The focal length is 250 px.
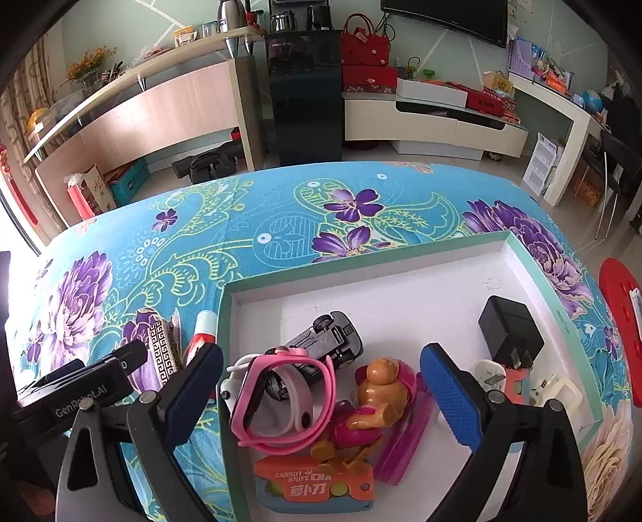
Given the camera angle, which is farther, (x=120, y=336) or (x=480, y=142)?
(x=480, y=142)

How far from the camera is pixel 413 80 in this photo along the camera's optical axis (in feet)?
3.05

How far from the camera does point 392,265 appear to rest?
20.7cm

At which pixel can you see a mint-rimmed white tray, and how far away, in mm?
(405, 257), 204 mm

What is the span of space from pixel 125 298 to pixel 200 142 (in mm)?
1470

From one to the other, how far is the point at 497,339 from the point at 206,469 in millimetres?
227

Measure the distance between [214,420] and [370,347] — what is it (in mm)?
131

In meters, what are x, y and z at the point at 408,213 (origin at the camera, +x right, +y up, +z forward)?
(0.101, 0.072, 0.263)

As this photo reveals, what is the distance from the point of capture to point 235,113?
1.04 metres

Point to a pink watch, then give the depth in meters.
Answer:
(281, 398), 0.145 meters

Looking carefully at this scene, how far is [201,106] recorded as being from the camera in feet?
3.16

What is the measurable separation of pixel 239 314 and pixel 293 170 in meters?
0.23

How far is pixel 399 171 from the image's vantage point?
0.31 metres

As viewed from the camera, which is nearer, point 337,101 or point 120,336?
point 120,336

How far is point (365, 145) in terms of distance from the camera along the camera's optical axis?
123.7 cm

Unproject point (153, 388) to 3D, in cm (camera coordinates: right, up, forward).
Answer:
(-14.3, -9.6, 16.0)

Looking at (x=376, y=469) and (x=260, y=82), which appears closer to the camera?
(x=376, y=469)

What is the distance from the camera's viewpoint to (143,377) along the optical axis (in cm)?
16.6

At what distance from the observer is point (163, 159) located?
1.29 m
